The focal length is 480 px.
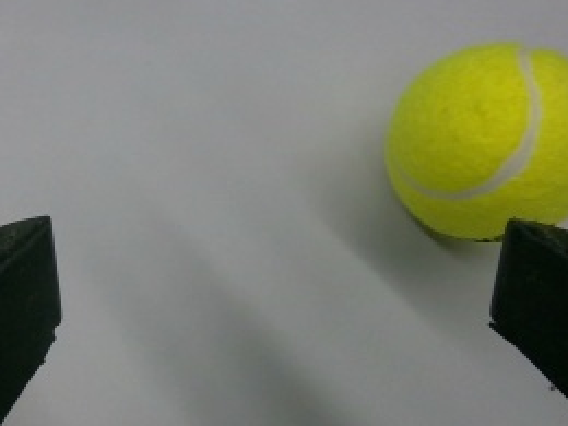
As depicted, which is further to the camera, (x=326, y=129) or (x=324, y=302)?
(x=326, y=129)

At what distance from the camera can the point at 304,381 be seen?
0.551 ft

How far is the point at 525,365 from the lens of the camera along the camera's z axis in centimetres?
17.8

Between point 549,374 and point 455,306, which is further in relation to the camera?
point 455,306

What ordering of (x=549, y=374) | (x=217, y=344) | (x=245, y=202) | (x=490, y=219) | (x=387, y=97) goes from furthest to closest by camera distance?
(x=387, y=97) → (x=245, y=202) → (x=217, y=344) → (x=490, y=219) → (x=549, y=374)

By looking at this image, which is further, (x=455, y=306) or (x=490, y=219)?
(x=455, y=306)

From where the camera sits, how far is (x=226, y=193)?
0.19 meters

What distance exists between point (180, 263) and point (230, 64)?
0.315ft

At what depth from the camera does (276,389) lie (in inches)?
6.54

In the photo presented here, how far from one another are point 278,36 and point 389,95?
0.06 m

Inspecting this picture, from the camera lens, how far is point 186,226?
0.607 feet

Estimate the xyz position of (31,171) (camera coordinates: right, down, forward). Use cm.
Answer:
(-10.5, -1.7, 18.8)

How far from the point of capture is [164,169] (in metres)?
0.19

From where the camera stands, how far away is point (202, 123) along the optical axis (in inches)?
8.00

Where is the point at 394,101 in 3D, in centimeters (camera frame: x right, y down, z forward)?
(4.8, -5.0, 21.6)

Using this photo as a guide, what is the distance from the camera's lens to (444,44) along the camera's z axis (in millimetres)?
231

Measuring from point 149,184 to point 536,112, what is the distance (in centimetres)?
13.6

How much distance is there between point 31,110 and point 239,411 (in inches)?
6.01

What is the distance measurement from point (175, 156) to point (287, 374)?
97 millimetres

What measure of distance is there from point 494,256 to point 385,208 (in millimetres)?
45

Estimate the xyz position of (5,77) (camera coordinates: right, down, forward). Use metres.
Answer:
(-0.127, -0.062, 0.203)

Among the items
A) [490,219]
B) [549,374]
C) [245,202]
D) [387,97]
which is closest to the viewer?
[549,374]

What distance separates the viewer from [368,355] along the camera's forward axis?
174 mm
